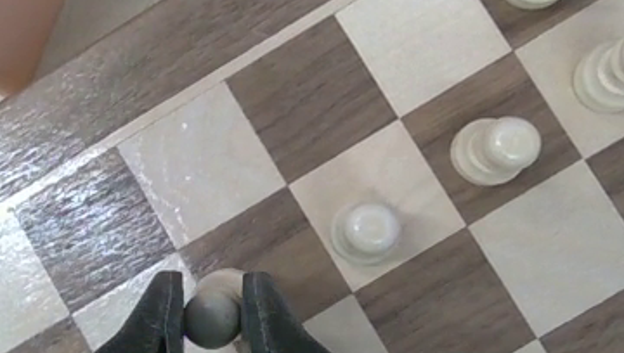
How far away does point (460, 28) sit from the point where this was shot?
18.4 cm

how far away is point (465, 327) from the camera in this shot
17.7 cm

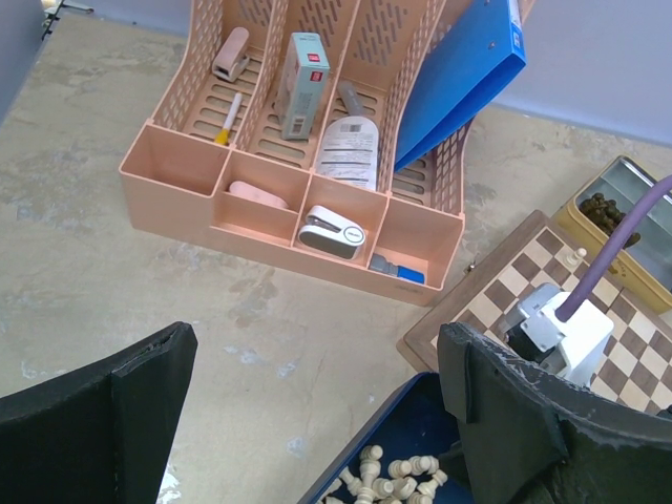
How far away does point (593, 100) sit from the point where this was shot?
75.1 cm

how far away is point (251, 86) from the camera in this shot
60.3 cm

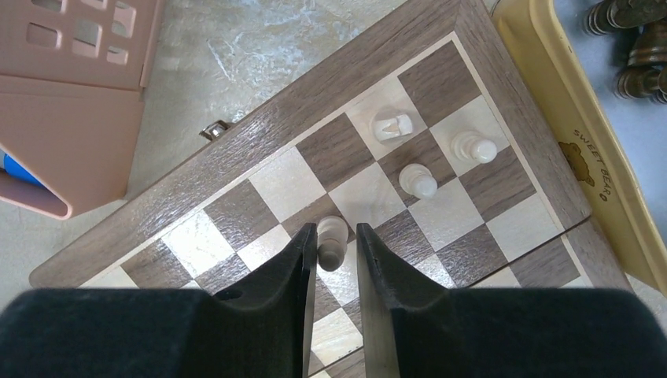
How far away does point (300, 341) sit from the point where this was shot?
8.9 cm

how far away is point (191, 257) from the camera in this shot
19.0 cm

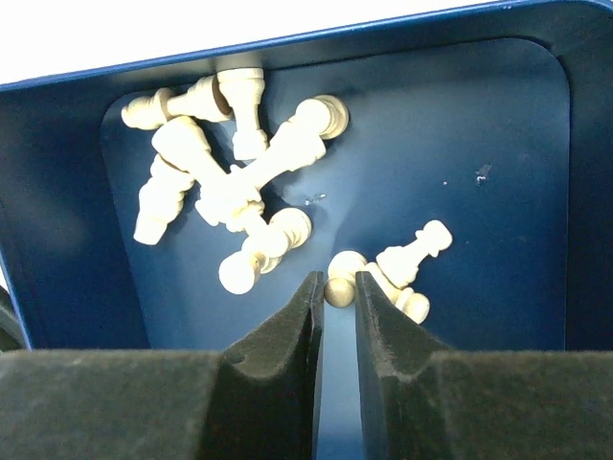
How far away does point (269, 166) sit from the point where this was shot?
14.6 cm

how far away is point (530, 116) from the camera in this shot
13.7 cm

